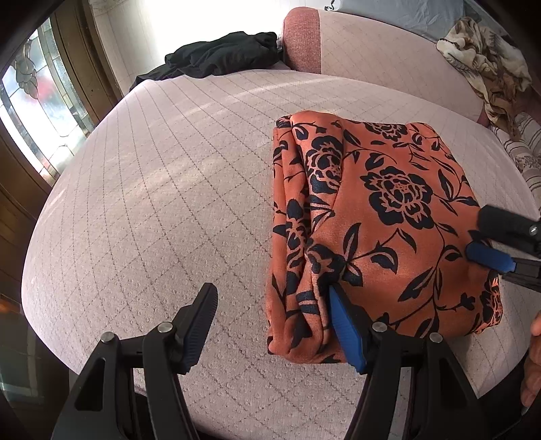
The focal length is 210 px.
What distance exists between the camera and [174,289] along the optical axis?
15.2cm

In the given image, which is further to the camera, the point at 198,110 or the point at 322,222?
the point at 198,110

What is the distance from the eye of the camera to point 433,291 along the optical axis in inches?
4.12

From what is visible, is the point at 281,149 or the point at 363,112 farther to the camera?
the point at 363,112

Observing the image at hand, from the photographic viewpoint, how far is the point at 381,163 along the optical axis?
16.2 cm

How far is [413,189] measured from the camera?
0.479ft

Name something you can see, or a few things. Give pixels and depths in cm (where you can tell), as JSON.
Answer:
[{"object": "beige patterned blanket", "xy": [487, 64]}, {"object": "leaded-glass door", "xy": [44, 91]}, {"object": "pale pink quilted cushion", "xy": [152, 202], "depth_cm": 20.1}, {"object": "pink upholstered armrest", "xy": [300, 37]}, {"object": "black garment", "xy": [220, 56], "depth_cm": 34.0}]

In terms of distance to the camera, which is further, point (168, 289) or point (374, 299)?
point (168, 289)

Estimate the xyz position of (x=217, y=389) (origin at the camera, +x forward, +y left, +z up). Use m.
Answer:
(0.116, 0.039, -0.116)

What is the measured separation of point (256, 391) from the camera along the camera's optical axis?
11.6 centimetres

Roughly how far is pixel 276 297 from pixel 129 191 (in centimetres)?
22.2

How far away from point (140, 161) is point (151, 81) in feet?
1.362

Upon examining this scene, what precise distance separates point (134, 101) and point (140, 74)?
0.592 feet

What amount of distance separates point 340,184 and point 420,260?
0.082 meters

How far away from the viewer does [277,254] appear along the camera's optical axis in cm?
14.5

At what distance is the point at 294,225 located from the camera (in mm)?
144

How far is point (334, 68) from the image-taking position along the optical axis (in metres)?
0.399

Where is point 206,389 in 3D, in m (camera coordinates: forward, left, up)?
(0.116, 0.047, -0.117)
